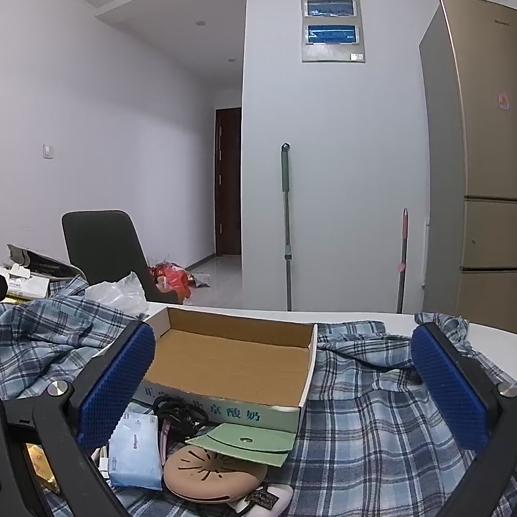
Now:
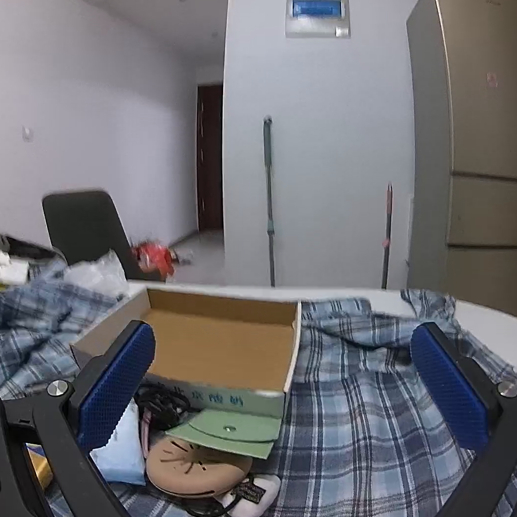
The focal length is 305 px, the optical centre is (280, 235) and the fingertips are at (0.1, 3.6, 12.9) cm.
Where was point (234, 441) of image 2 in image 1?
[250, 451]
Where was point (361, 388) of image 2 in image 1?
[373, 406]
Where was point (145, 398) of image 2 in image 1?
[164, 410]
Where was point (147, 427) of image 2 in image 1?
[166, 438]
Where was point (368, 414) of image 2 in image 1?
[379, 430]
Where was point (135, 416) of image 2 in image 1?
[155, 427]
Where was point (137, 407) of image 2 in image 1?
[157, 418]
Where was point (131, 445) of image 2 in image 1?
[149, 453]
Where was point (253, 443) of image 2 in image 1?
[268, 453]
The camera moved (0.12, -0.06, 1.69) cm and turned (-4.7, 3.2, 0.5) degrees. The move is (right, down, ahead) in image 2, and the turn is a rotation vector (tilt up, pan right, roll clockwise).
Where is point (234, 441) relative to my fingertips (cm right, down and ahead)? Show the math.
In image 1: (250, 451)
Lens distortion: too large to triangulate
Depth ≈ 17.3 cm
Right of the camera ≈ -3.2 cm
Down from the camera ≈ 14.2 cm
Offset = (right, down, depth) - fingertips = (-3.2, 14.2, 17.3) - (0.1, 3.6, 12.9) = (-3.3, 10.6, 4.4) cm
Between the fingers? no
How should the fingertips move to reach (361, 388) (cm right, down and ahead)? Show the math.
In image 1: (373, 406)
Lens distortion: too large to triangulate
Depth ≈ 27.4 cm
Right of the camera ≈ 8.2 cm
Down from the camera ≈ 15.6 cm
Offset = (right, down, depth) - fingertips = (8.2, 15.6, 27.4) - (0.1, 3.6, 12.9) = (8.1, 12.0, 14.5) cm
Between the fingers? no
